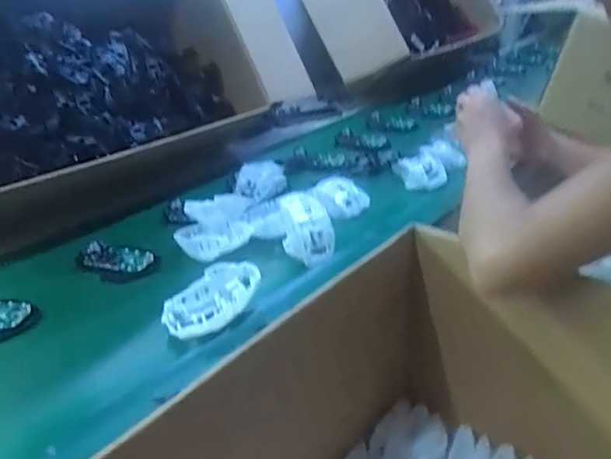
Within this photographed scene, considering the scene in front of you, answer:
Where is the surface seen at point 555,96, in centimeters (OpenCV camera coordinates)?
(43.4, -23.1, 88.8)

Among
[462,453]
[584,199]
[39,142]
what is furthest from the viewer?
[39,142]

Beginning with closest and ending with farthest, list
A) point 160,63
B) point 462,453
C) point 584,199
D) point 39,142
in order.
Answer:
point 584,199 < point 462,453 < point 39,142 < point 160,63

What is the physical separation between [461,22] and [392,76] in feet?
1.058

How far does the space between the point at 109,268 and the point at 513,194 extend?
50.3 centimetres

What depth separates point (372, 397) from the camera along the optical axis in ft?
2.060

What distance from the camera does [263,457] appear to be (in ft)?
1.932

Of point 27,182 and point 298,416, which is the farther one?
point 27,182

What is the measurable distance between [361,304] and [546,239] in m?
0.203

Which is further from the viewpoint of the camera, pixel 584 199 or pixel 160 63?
pixel 160 63

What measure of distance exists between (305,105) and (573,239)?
2.932ft

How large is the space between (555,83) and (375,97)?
0.548 metres

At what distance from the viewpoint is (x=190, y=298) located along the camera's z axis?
577mm

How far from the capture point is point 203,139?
909 mm

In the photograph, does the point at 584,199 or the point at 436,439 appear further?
the point at 436,439

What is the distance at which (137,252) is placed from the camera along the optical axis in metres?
0.704

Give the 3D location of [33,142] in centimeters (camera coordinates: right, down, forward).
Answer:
(-41.6, -13.3, 78.3)

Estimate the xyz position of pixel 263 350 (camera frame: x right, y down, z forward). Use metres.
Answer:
(-0.046, 0.130, 0.552)

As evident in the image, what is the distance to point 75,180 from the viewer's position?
0.721m

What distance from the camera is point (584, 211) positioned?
18.97 inches

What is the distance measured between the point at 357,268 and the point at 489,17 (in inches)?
44.49

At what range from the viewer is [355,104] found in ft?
4.322

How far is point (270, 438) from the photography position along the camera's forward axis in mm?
587
